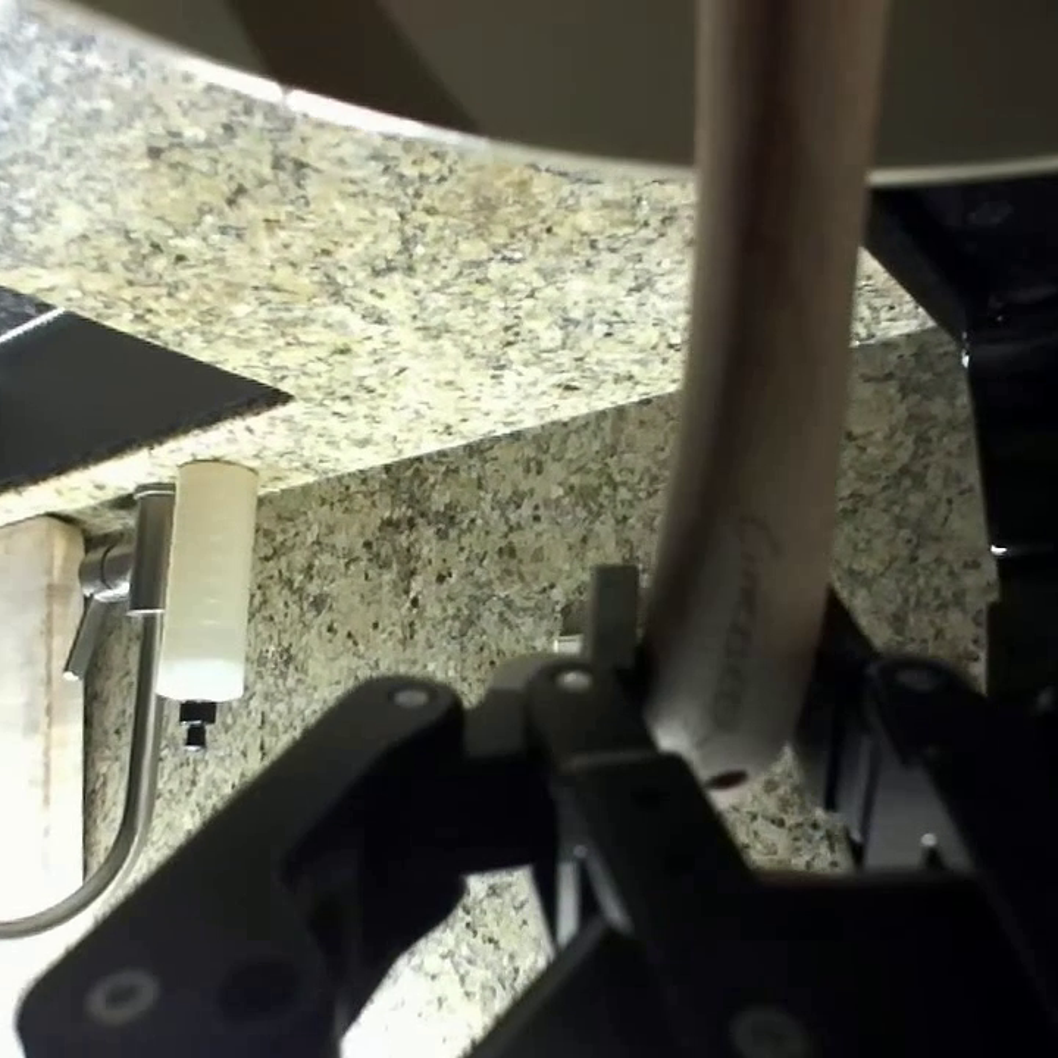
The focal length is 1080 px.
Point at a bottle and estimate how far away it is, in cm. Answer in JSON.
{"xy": [209, 581], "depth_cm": 82.0}
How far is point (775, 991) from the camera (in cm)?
7.2
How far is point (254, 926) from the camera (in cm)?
8.8
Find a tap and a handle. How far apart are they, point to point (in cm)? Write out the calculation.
Tap: pixel (153, 553), depth ≈ 86.1 cm
Handle: pixel (785, 338), depth ≈ 13.2 cm
Offset across the image ≈ 32.3 cm
Depth offset = 86.1 - 13.2 = 72.9 cm
Total distance = √(offset across the image² + depth offset²) = √(32.3² + 72.9²) = 79.7 cm
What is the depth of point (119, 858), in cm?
82.4
